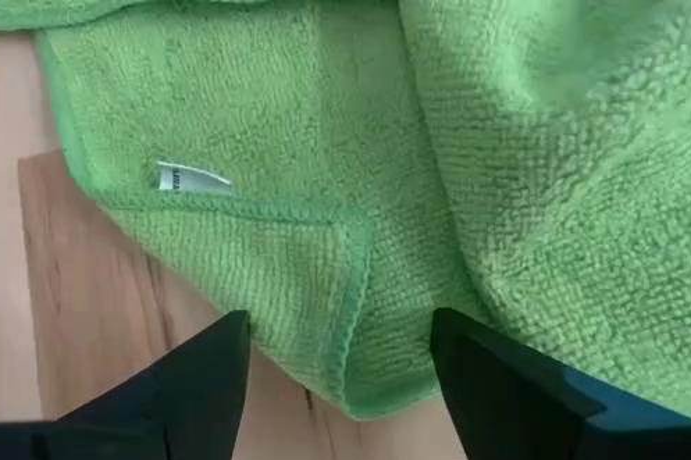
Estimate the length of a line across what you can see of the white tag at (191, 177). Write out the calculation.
Actual size ≈ 1.8 cm
Opposite edges: (161, 176), (229, 179)
Apparent size = sqrt((229 - 161)^2 + (179 - 176)^2) = 68 px
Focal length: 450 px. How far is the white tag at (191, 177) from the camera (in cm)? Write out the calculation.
Distance from the camera = focal length * actual size / apparent size = 450 * 1.8 / 68 = 11.9 cm
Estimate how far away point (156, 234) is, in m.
0.12
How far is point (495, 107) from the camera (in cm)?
9.9
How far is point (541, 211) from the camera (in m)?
0.10
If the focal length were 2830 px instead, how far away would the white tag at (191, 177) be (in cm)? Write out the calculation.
Distance from the camera = focal length * actual size / apparent size = 2830 * 1.8 / 68 = 74.9 cm
